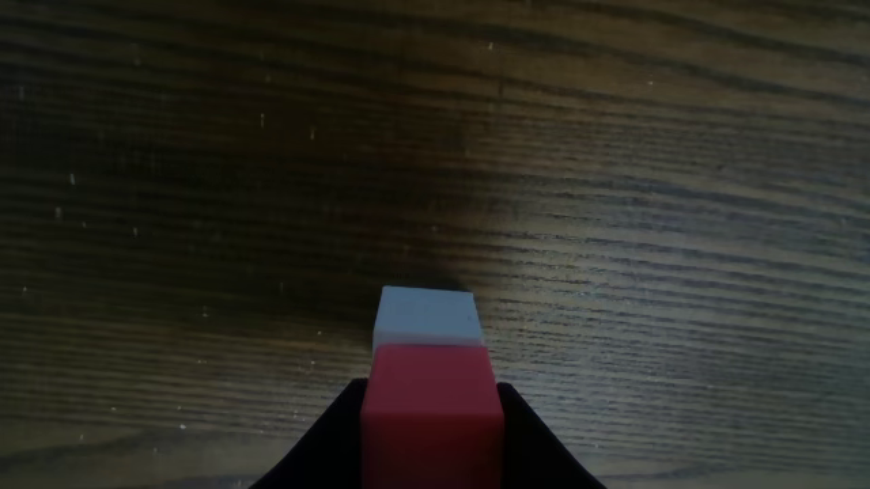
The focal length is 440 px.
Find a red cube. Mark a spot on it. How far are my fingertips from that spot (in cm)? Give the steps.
Where the fingertips would meet: pixel (426, 408), depth ≈ 9.6 cm
Red cube: pixel (432, 416), depth ≈ 7.8 cm
Forward = object depth - fingertip depth = 7.8 - 9.6 = -1.8 cm
Right of the fingertips ≈ 0.1 cm
Down from the fingertips ≈ -0.6 cm
Distance = √(forward² + right² + down²) = √((-1.8)² + 0.1² + (-0.6)²) = 1.9 cm
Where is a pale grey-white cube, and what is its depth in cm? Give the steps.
Pixel: (427, 317)
Opposite edges: (377, 318), (476, 314)
Apparent size = √((476 - 377)² + (318 - 314)²) = 99 px
True size ≈ 2.6 cm
Distance = focal length · true size / apparent size = 440 · 2.6 / 99 = 11.6 cm
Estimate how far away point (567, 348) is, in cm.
13.2
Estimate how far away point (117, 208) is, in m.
0.118
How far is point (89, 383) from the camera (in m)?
0.133
